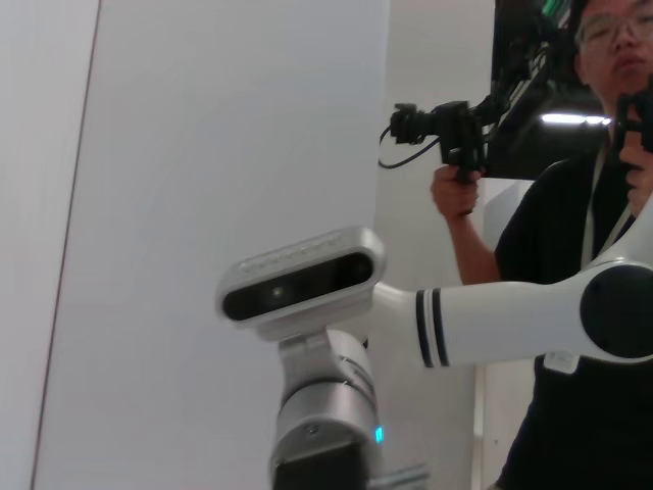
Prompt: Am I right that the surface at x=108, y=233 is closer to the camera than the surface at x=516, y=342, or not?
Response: no

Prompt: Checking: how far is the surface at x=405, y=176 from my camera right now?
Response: approx. 175.7 centimeters

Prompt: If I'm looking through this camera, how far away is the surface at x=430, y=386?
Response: approx. 167.3 centimeters

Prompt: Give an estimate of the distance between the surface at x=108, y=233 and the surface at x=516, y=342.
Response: approx. 55.3 centimeters

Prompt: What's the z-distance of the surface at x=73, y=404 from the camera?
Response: approx. 78.0 centimeters

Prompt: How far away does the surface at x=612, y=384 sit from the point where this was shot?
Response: approx. 91.9 centimeters

